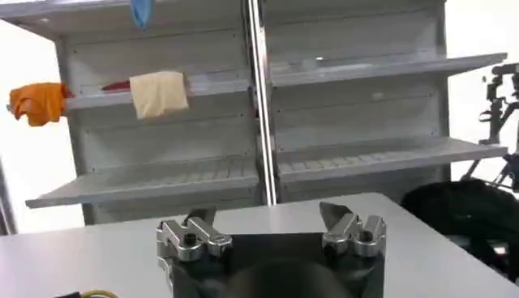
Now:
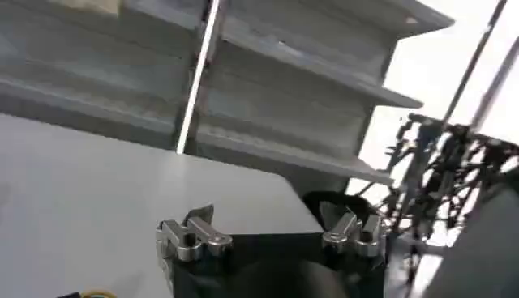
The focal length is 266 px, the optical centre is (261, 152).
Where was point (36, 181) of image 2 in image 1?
[126, 254]
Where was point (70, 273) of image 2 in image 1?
out of view
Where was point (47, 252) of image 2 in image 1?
out of view
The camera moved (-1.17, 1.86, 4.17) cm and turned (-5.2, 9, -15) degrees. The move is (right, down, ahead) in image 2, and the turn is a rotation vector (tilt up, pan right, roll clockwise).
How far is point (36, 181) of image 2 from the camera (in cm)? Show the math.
Same point in image 1: (126, 254)
Lens distortion: small
With the camera's turn undone = (126, 254) rotated by (5.2, -9, 15) degrees = (52, 190)
Parallax in x = 52 - 36 = 16 px
Pixels from centre = 52 - 261 = -209 px
Depth = (focal length * move right - pixels from centre * move ahead) / parallax = (266 * (-1.17) - (-209) * 4.17) / 16 = (-311.22 - (-871.53)) / 16 = 560.31 / 16 = 35.0 cm
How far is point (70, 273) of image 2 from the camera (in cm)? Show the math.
Same point in image 1: out of view, so can't triangulate
Depth by eye ~ 23.0 cm
